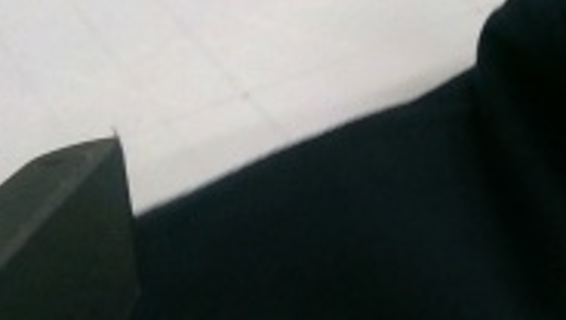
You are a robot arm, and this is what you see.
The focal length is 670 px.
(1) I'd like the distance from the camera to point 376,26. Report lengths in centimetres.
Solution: 27.9 cm
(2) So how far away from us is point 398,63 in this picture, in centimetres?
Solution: 26.3 cm
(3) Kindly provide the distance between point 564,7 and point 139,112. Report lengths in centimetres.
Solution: 14.0 cm
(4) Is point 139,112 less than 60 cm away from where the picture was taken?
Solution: yes
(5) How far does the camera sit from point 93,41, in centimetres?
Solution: 25.4 cm
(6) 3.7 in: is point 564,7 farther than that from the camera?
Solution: yes
